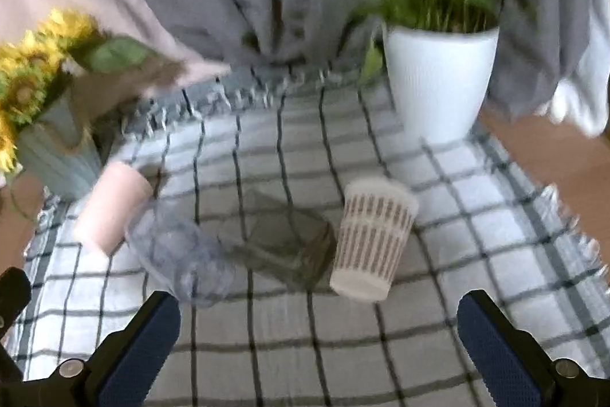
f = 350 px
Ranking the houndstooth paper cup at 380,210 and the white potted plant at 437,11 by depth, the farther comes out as the white potted plant.
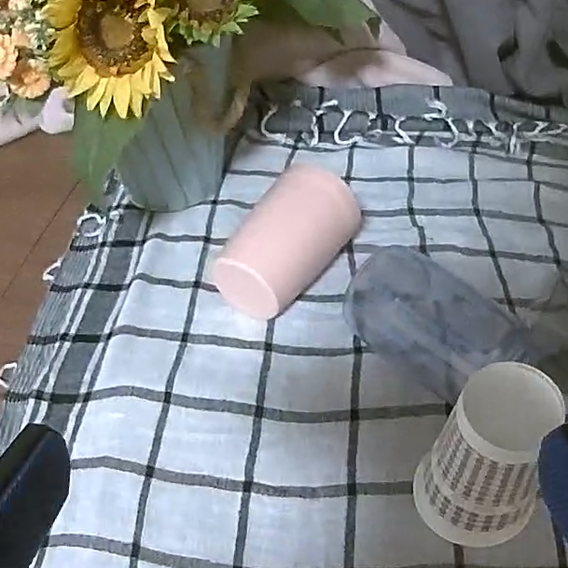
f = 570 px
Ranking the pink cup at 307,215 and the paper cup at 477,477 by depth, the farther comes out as the pink cup.
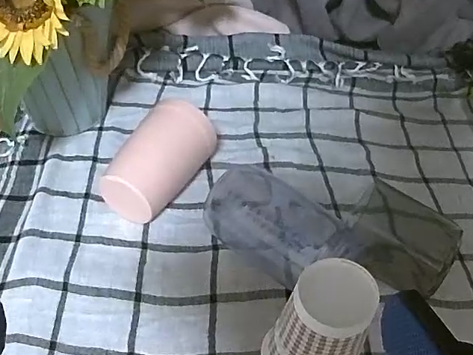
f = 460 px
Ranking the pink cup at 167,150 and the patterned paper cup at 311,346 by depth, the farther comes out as the pink cup.
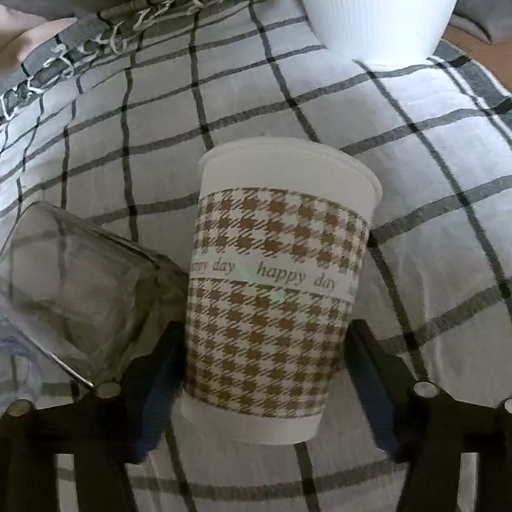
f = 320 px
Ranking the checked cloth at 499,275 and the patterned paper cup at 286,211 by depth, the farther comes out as the checked cloth.
